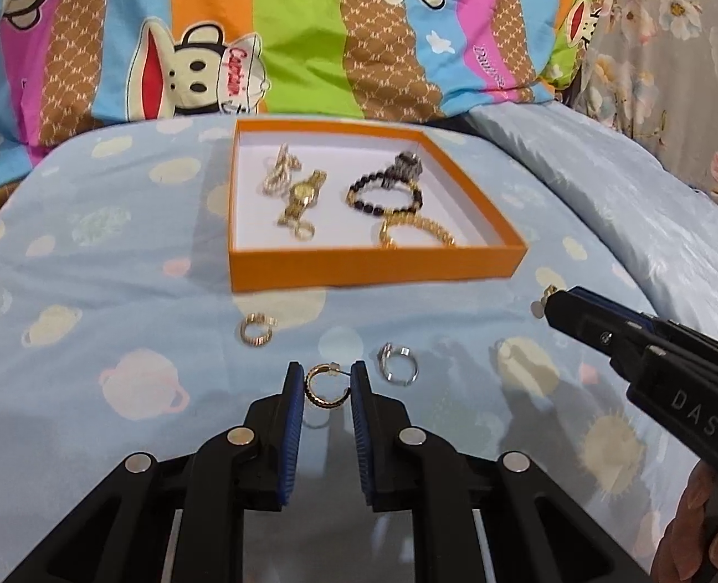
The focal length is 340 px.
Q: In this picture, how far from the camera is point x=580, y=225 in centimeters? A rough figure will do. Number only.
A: 36
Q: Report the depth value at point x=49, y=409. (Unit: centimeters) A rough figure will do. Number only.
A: 11
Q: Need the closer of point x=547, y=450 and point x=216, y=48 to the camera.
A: point x=547, y=450
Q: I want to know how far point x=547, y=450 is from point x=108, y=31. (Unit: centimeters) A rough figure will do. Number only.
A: 68
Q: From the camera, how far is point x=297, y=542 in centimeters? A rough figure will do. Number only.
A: 11
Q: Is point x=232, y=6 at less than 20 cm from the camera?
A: No
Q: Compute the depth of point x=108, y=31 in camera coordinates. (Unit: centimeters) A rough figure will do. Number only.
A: 29
